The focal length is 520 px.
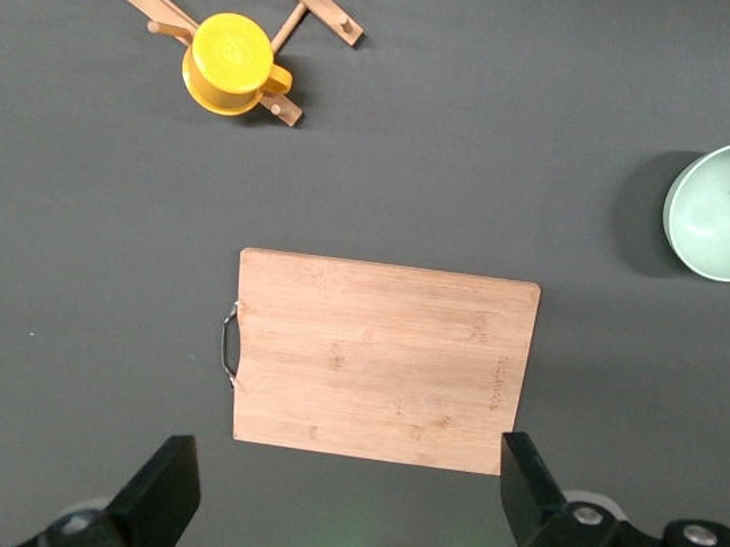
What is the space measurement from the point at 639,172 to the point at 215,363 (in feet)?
1.72

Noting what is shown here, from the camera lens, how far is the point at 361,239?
57.7cm

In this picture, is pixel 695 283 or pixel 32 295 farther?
pixel 32 295

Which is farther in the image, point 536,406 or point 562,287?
point 536,406

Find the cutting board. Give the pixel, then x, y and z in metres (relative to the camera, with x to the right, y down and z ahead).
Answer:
(381, 358), at (0.020, 0.097, 0.596)

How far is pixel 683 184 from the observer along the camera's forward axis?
486mm

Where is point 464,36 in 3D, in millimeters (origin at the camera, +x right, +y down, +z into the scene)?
(101, -238, 516)

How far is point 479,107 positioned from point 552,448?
406 mm

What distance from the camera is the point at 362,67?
0.53 m

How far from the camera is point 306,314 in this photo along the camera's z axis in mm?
592

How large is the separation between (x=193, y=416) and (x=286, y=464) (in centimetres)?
13.0

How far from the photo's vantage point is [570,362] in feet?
1.93

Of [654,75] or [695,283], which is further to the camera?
[695,283]

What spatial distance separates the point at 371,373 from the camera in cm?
60.2

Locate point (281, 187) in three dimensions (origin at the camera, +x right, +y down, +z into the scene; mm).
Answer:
(-91, -95, 572)

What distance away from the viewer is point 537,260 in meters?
0.56

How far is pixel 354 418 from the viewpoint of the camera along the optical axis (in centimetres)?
61.8

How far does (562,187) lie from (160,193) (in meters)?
0.44
